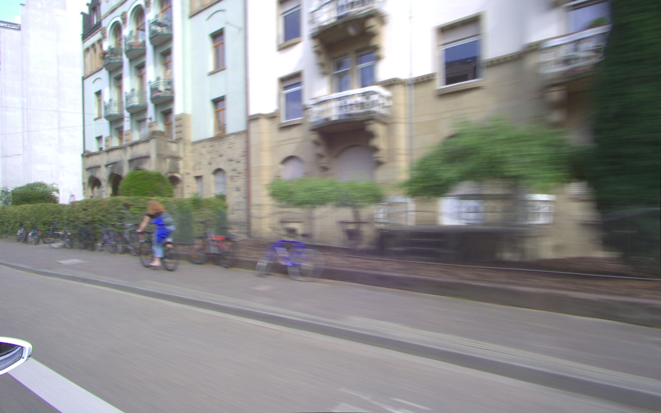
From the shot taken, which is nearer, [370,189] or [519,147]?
[519,147]

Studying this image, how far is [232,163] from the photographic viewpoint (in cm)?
1752

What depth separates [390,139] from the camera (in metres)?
12.1

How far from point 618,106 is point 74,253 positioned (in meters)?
15.4

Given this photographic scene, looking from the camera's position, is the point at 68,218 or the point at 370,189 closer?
the point at 370,189

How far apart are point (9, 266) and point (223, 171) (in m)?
9.76

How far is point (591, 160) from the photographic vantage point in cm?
504

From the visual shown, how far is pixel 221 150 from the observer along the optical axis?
18123 mm

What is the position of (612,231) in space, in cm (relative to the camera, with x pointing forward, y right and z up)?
(483, 402, -26)

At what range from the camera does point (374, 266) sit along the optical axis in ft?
23.0

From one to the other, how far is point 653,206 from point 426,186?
124 inches

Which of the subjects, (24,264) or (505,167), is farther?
(24,264)

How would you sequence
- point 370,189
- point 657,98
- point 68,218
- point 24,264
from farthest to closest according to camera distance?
point 68,218 > point 24,264 > point 370,189 > point 657,98

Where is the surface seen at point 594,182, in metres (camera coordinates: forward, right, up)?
(5.00, 3.90, 0.43)

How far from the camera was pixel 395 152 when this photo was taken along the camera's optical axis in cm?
1204

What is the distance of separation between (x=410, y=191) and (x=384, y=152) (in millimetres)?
5607

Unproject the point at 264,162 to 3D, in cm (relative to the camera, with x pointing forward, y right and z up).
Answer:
(1613, -314, 231)

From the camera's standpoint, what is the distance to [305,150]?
587 inches

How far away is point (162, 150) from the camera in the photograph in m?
18.2

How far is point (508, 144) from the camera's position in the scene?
226 inches

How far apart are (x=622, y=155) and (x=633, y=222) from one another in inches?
34.7

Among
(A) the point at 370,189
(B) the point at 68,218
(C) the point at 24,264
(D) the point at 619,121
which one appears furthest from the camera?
(B) the point at 68,218

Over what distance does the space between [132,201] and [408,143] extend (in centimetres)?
1005
